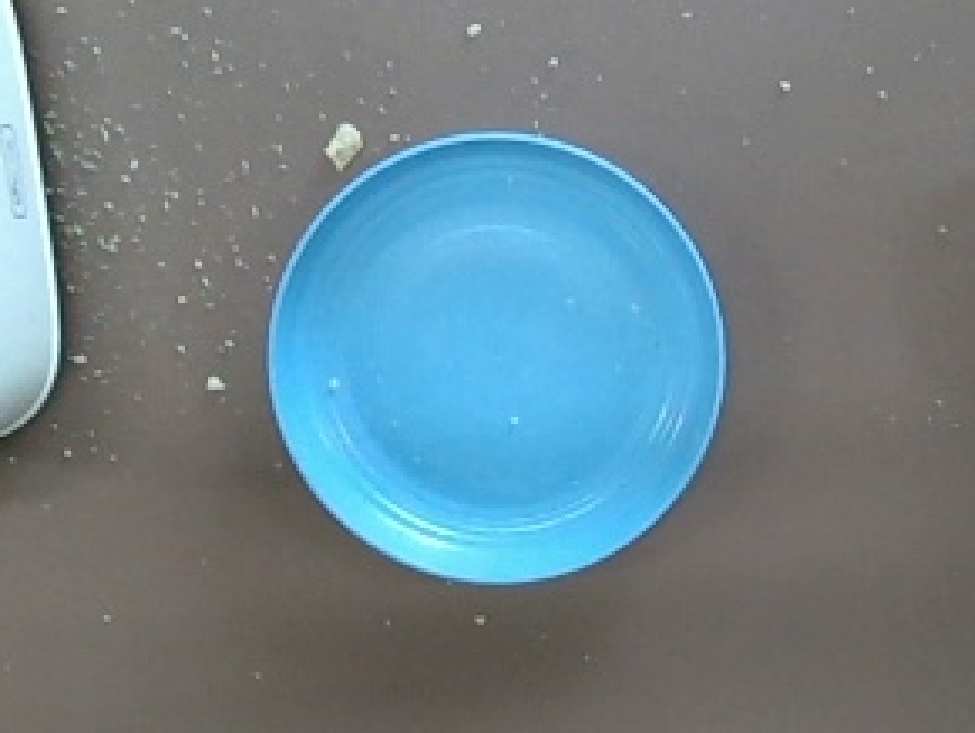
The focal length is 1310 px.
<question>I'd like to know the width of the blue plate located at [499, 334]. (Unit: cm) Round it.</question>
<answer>20 centimetres</answer>
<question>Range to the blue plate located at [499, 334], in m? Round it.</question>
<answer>0.58 metres</answer>
